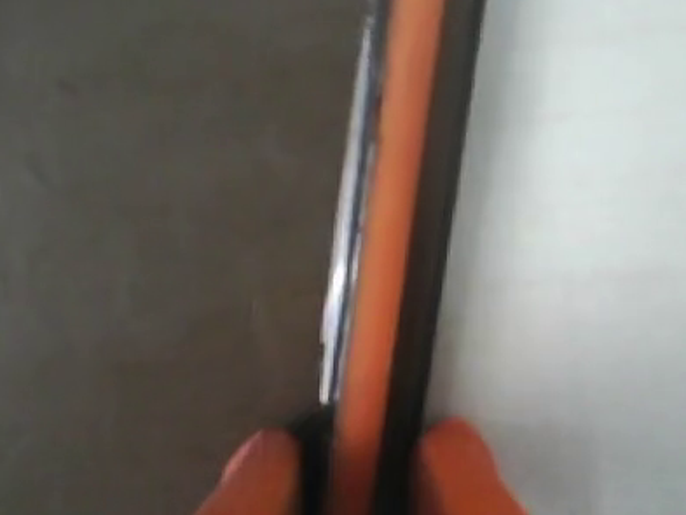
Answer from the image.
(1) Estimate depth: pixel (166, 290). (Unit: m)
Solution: 0.121 meters
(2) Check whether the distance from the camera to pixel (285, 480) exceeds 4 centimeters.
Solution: yes
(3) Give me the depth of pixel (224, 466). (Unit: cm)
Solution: 12.4 centimeters
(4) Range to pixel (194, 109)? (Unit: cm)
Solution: 11.6 centimeters
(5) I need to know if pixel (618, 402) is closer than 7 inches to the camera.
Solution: yes
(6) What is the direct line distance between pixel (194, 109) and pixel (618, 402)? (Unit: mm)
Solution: 71 millimeters
